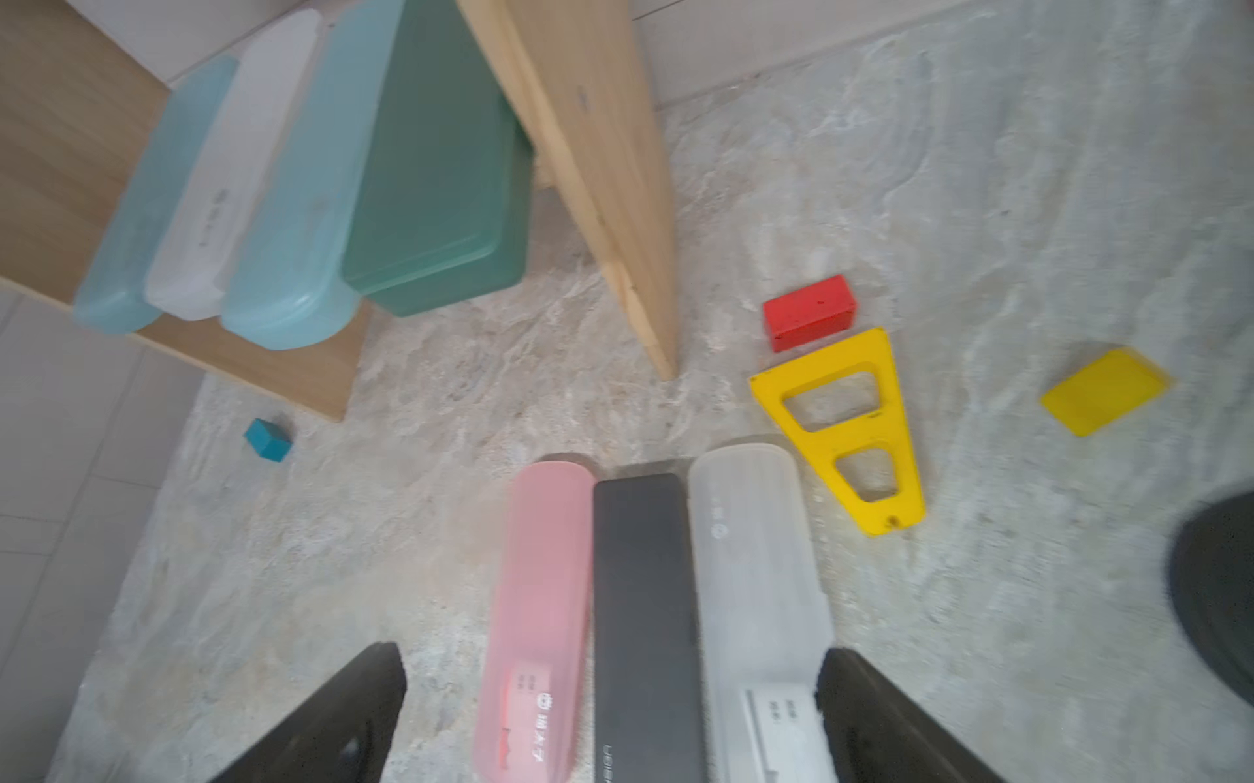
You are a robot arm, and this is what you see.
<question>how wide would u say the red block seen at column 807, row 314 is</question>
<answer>My estimate is 0.037 m.</answer>
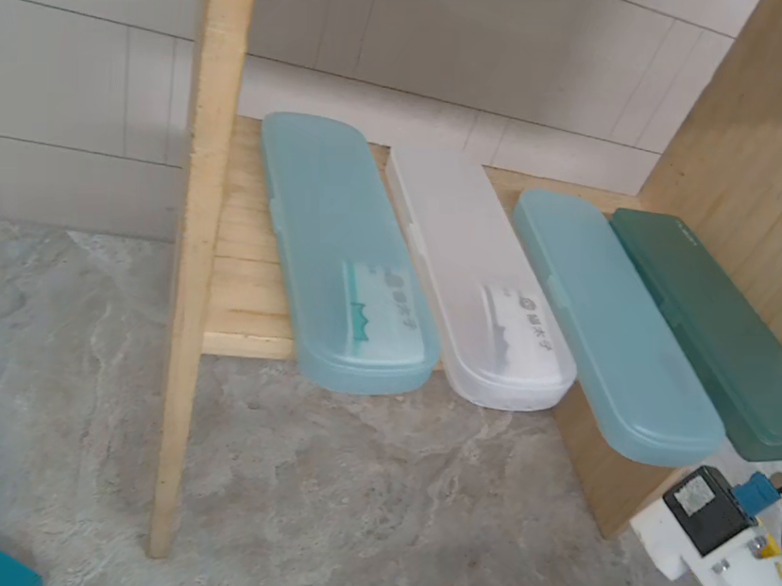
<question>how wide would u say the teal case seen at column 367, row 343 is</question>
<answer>My estimate is 0.071 m.</answer>
